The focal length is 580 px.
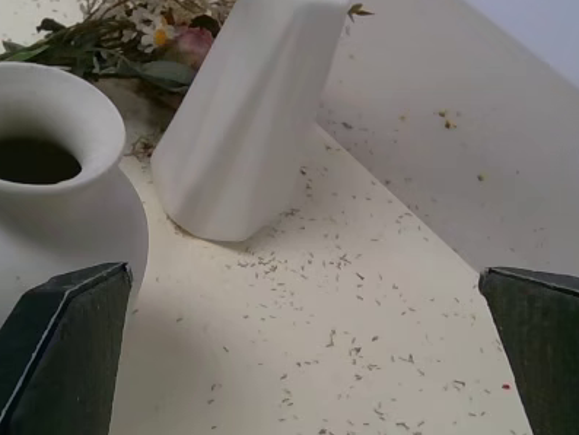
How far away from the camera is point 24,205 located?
0.131m

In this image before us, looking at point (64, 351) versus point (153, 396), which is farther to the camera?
point (153, 396)

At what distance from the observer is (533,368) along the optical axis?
0.091 meters

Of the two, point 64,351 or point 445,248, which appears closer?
point 64,351

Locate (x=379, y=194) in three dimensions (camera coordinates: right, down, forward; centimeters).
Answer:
(6.2, -1.6, 40.5)

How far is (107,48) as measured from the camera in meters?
0.309

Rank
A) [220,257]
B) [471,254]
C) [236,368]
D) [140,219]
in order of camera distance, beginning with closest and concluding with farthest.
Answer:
[140,219] < [236,368] < [220,257] < [471,254]

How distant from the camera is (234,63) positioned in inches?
10.02

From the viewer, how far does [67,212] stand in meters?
0.138

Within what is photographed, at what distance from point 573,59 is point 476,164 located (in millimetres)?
276

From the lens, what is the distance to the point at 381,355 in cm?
31.5

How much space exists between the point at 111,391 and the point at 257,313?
0.208 metres

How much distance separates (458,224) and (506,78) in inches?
10.72

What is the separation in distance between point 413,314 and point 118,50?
8.79 inches

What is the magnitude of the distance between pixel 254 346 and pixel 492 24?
56.7 cm

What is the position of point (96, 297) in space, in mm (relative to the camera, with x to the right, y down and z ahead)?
(-29, 12, 84)

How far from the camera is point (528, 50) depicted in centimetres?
68.7

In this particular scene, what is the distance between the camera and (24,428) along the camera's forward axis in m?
0.059

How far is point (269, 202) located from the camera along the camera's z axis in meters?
0.304

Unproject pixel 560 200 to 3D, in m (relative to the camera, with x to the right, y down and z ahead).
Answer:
(0.228, -0.014, 0.496)

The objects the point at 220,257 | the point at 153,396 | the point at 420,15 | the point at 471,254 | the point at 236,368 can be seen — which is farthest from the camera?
the point at 420,15

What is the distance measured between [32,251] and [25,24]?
297mm

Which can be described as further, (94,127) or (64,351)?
(94,127)
